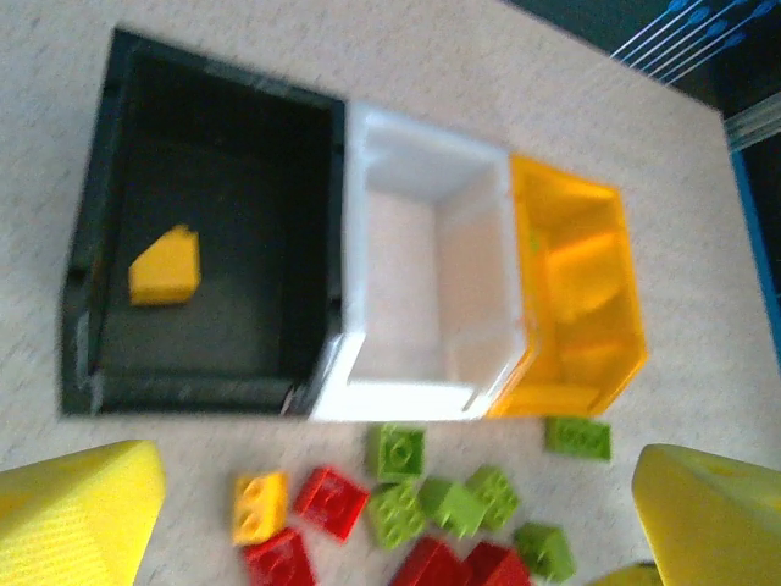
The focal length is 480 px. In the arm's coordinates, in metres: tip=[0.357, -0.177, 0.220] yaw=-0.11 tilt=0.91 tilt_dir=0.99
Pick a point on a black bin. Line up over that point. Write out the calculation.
Black bin: pixel (86, 269)
Spot straight below the gripper: (212, 449)
Offset right in the picture ≈ -0.071 m
Offset up in the picture ≈ 0.071 m
Picture right, in the arm's axes = (cos(yaw), sin(yaw)) = (cos(-0.11), sin(-0.11)) = (0.994, -0.110)
Picture up, in the arm's axes = (-sin(yaw), cos(yaw)) = (0.110, 0.994)
Move = offset right · picture right + offset up · picture up = -0.071 · (0.994, -0.110) + 0.071 · (0.110, 0.994) = (-0.063, 0.078) m
Target = tip + move = (0.357, -0.177) + (-0.063, 0.078) = (0.294, -0.099) m
Distance to move = √((-0.063)² + 0.078²) = 0.100 m
Lined up already (within 0.02 m)? 0.100 ≥ 0.02, so no
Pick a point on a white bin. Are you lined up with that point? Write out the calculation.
White bin: pixel (403, 397)
Spot straight below the gripper: (212, 449)
Offset right in the picture ≈ 0.100 m
Offset up in the picture ≈ 0.031 m
Picture right, in the arm's axes = (cos(yaw), sin(yaw)) = (cos(-0.11), sin(-0.11)) = (0.994, -0.110)
Picture up, in the arm's axes = (-sin(yaw), cos(yaw)) = (0.110, 0.994)
Move = offset right · picture right + offset up · picture up = 0.100 · (0.994, -0.110) + 0.031 · (0.110, 0.994) = (0.103, 0.020) m
Target = tip + move = (0.357, -0.177) + (0.103, 0.020) = (0.460, -0.157) m
Distance to move = √(0.103² + 0.020²) = 0.105 m
Lined up (within 0.02 m)? 0.105 ≥ 0.02, so no
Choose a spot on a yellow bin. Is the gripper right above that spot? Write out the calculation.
Yellow bin: pixel (574, 305)
Spot straight below the gripper: (212, 449)
Offset right in the picture ≈ 0.276 m
Offset up in the picture ≈ 0.118 m
Picture right, in the arm's axes = (cos(yaw), sin(yaw)) = (cos(-0.11), sin(-0.11)) = (0.994, -0.110)
Picture up, in the arm's axes = (-sin(yaw), cos(yaw)) = (0.110, 0.994)
Move = offset right · picture right + offset up · picture up = 0.276 · (0.994, -0.110) + 0.118 · (0.110, 0.994) = (0.287, 0.087) m
Target = tip + move = (0.357, -0.177) + (0.287, 0.087) = (0.644, -0.090) m
Distance to move = √(0.287² + 0.087²) = 0.300 m
Lined up (within 0.02 m)? 0.300 ≥ 0.02, so no
